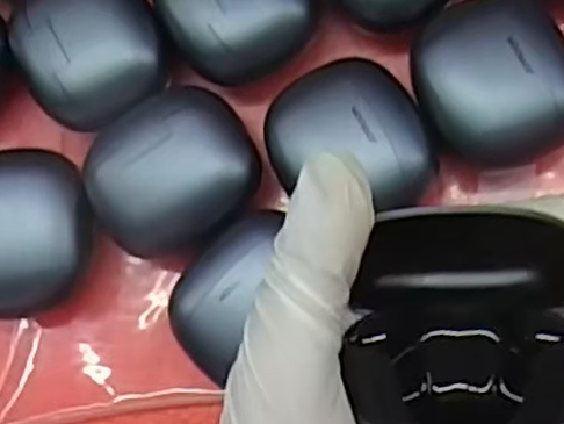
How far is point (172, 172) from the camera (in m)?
0.267
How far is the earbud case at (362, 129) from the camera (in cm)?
27.7
